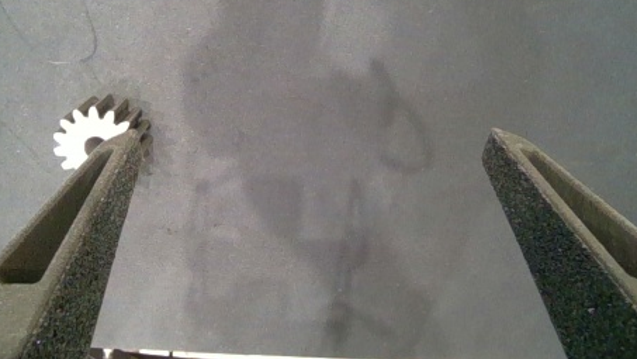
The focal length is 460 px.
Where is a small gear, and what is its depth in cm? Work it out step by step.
Pixel: (90, 127)
Opposite edges: (55, 154), (125, 101)
Span in pixels = sqrt((125 - 55)^2 + (154 - 101)^2) = 88 px
Physical span ≈ 5.1 cm
Distance = focal length * physical span / span in pixels = 460 * 5.1 / 88 = 26.7 cm
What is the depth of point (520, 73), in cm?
28.0
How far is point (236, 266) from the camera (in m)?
0.334
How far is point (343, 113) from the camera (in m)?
0.288
